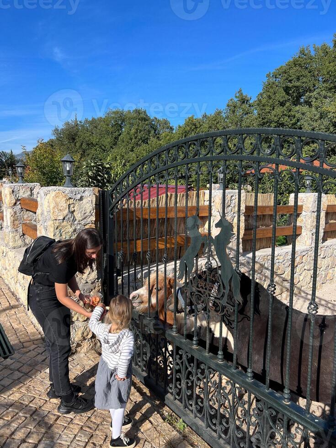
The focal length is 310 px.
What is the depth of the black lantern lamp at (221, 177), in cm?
411.1
